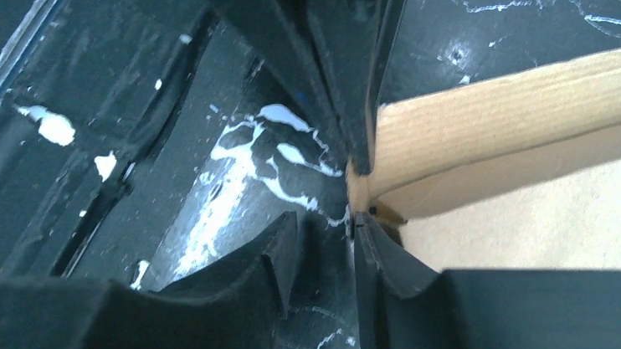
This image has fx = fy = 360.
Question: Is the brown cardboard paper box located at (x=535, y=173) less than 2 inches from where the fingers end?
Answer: no

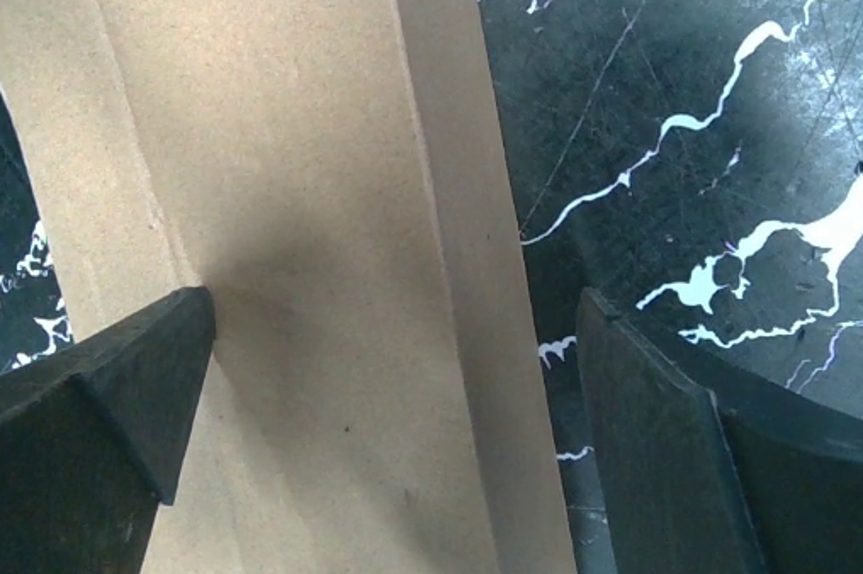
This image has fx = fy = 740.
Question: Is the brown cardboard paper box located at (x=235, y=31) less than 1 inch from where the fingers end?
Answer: no

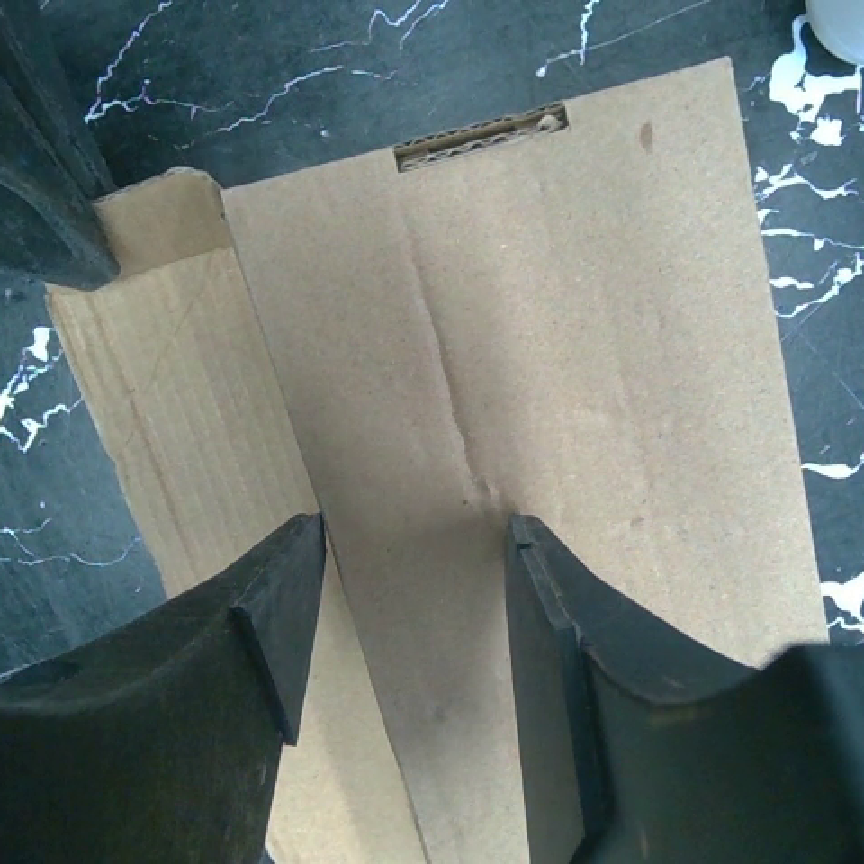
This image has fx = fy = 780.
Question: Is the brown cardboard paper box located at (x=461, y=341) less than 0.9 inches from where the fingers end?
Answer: no

